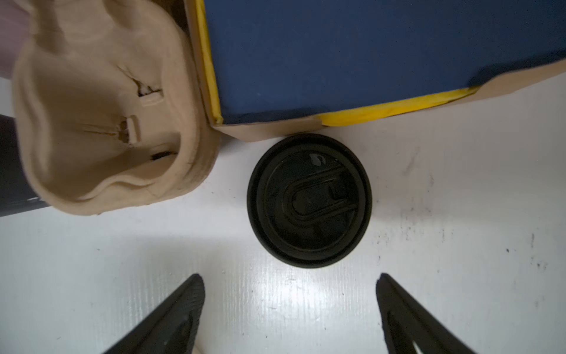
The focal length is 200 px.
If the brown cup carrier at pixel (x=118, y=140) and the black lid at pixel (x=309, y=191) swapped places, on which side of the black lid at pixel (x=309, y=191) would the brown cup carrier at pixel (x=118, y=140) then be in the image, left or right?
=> right
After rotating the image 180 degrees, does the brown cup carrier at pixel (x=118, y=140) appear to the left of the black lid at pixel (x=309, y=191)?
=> no
